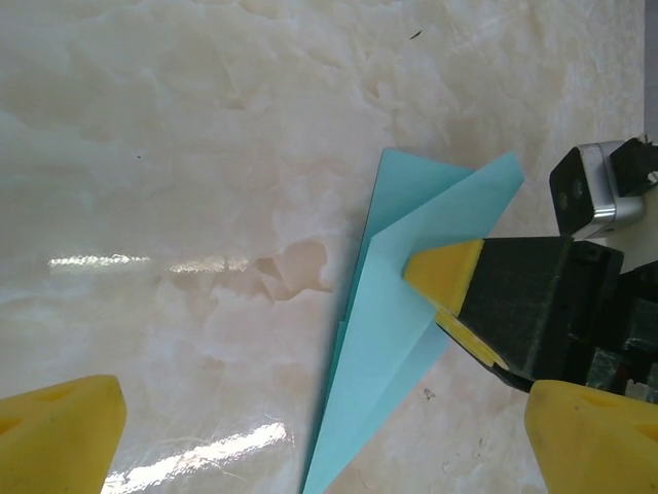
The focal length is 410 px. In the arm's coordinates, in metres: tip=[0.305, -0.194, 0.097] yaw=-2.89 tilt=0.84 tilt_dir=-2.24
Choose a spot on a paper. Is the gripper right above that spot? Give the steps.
Paper: at (377, 371)
Where the gripper would land: (180, 340)
Offset right in the image ≈ 0.093 m
Offset up in the image ≈ -0.025 m
Image right, in the arm's axes = (cos(yaw), sin(yaw)) = (cos(-2.89), sin(-2.89)) = (-0.969, -0.249)
Image up, in the arm's axes = (-sin(yaw), cos(yaw)) = (0.249, -0.969)
Move = offset right * image right + offset up * image up = 0.093 * (-0.969, -0.249) + (-0.025) * (0.249, -0.969) = (-0.096, 0.001) m
Goal = tip + move = (0.305, -0.194) + (-0.096, 0.001) = (0.209, -0.193) m
Length of the move = sqrt((-0.096)^2 + 0.001^2) = 0.096 m
Lined up (within 0.02 m)? 0.096 >= 0.02, so no
